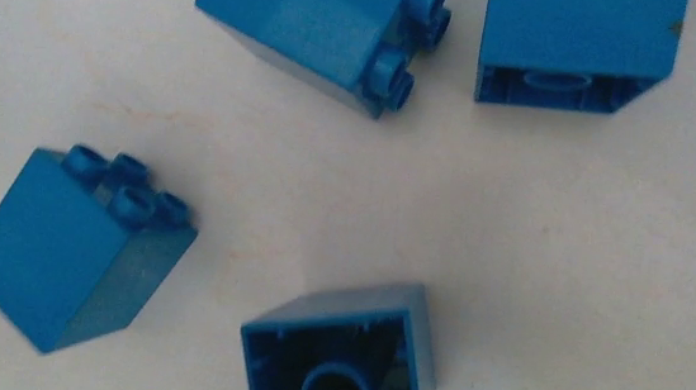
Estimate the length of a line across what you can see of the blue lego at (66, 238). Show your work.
Real size ~ 4.2 cm
Opposite edges: (7, 192), (146, 299)
Apparent size = sqrt((146 - 7)**2 + (299 - 192)**2) = 175 px
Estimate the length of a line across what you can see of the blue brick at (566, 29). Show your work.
Real size ~ 3.1 cm
Opposite edges: (486, 22), (678, 39)
Apparent size = sqrt((678 - 486)**2 + (39 - 22)**2) = 193 px
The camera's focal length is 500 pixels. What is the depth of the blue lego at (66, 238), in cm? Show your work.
Depth = focal length * real size / apparent size = 500 * 4.2 / 175 = 12.0 cm
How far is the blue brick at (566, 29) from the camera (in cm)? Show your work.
Depth = focal length * real size / apparent size = 500 * 3.1 / 193 = 8.0 cm
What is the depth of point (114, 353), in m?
0.15
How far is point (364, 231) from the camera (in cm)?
12.8
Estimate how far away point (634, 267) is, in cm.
11.3
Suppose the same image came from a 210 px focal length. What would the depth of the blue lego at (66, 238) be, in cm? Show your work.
Depth = focal length * real size / apparent size = 210 * 4.2 / 175 = 5.0 cm
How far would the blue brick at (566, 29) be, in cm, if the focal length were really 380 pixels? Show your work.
Depth = focal length * real size / apparent size = 380 * 3.1 / 193 = 6.1 cm
